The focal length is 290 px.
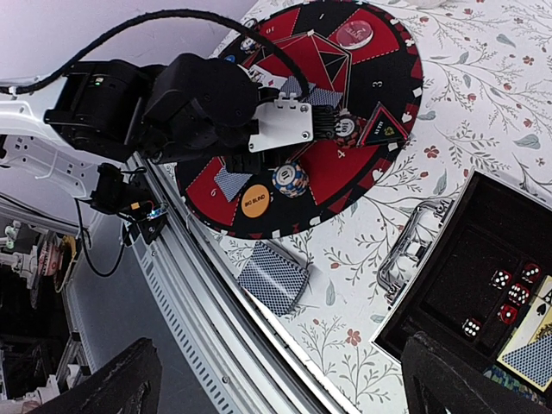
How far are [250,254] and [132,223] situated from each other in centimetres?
34.5

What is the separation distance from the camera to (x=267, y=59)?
1.655 feet

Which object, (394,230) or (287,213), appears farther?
(287,213)

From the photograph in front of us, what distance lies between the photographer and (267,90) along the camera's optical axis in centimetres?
30.1

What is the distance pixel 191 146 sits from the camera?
9.14 inches

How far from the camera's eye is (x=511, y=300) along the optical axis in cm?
20.2

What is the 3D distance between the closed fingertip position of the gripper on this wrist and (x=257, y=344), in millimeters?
294

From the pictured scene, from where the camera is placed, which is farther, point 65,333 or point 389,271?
point 65,333

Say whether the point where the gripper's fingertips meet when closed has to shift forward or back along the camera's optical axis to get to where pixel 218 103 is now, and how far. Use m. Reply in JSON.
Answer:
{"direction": "forward", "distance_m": 0.100}

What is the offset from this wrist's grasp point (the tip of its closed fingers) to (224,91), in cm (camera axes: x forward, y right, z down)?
(10.4, -3.9, -13.3)

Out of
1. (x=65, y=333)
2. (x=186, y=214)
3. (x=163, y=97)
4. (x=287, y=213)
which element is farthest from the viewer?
(x=65, y=333)

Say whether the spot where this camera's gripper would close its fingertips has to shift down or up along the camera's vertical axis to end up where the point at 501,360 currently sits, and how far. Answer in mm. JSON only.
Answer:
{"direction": "down", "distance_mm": 88}

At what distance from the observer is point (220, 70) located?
19.7 cm

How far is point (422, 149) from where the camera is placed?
311 mm

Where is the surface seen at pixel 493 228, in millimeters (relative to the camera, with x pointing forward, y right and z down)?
(230, 207, 23)

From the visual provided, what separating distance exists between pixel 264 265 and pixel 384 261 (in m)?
0.148

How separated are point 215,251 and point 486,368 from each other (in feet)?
1.271

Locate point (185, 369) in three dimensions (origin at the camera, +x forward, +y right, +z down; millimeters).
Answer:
(405, -148, 263)

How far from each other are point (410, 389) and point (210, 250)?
1.287 feet

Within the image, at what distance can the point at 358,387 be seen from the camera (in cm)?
27.2

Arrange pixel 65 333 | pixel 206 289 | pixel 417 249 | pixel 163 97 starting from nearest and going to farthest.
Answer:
pixel 163 97 → pixel 417 249 → pixel 206 289 → pixel 65 333

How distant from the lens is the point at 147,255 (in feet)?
1.749

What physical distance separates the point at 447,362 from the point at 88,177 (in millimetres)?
538

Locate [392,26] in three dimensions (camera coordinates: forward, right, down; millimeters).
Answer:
(375, 177, -277)

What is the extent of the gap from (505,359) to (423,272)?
0.121 m

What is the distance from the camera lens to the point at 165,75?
194mm

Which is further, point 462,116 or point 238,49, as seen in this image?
point 238,49
